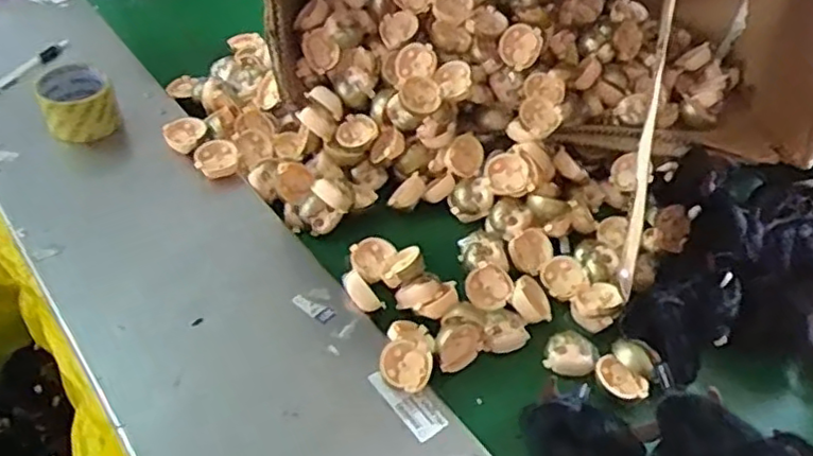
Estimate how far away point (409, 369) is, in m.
0.600
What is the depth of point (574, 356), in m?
0.654
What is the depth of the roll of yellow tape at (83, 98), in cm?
81.2
